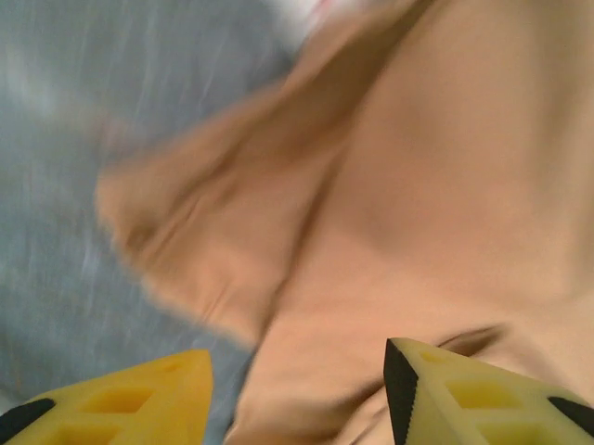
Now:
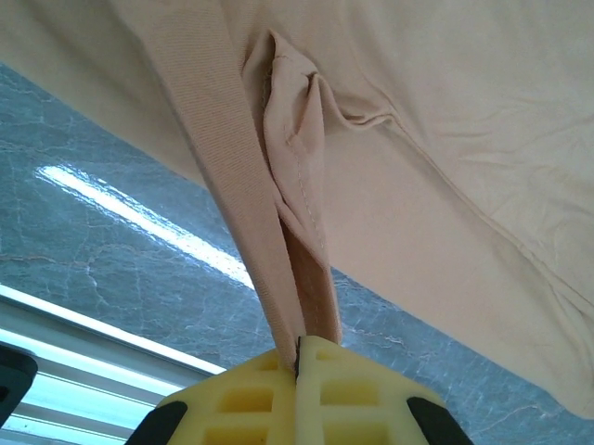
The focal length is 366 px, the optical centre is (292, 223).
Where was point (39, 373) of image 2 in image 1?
out of view
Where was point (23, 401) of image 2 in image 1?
out of view
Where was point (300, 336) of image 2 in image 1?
on the gripper
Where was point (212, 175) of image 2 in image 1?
moved
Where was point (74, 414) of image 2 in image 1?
out of view
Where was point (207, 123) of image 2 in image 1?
out of view
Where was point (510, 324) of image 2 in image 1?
out of view
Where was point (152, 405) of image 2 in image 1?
out of view
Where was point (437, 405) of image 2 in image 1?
on the gripper
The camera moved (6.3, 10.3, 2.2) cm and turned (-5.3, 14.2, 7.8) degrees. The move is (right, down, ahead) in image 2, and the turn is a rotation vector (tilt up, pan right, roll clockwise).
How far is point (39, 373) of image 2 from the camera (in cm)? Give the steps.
Same point in image 1: out of view, so can't triangulate
Estimated depth ≈ 18.4 cm
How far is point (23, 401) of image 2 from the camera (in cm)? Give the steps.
Same point in image 1: out of view, so can't triangulate
Estimated depth ≈ 18.8 cm
